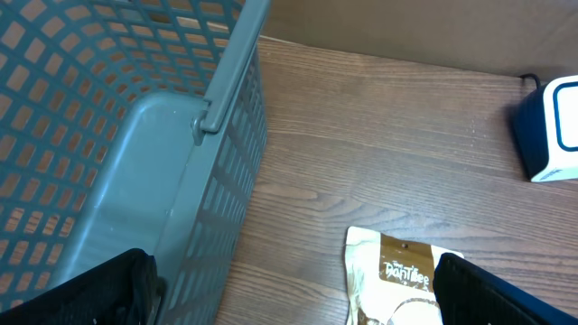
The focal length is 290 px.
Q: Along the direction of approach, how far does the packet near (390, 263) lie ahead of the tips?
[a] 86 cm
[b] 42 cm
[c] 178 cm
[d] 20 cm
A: d
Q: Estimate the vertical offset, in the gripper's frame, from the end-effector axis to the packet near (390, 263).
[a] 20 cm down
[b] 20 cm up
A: a
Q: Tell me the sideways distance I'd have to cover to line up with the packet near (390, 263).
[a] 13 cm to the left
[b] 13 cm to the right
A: b
